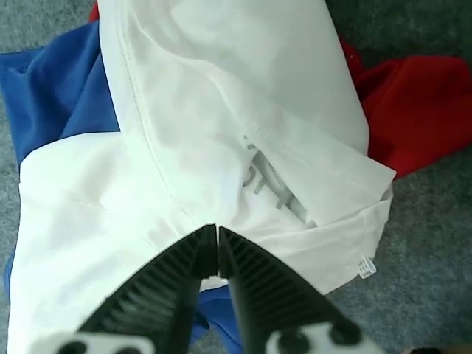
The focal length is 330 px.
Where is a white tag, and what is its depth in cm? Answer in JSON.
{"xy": [367, 269], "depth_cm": 20.1}
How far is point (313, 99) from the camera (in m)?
0.165
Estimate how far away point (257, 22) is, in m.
0.169
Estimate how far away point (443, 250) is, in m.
0.216
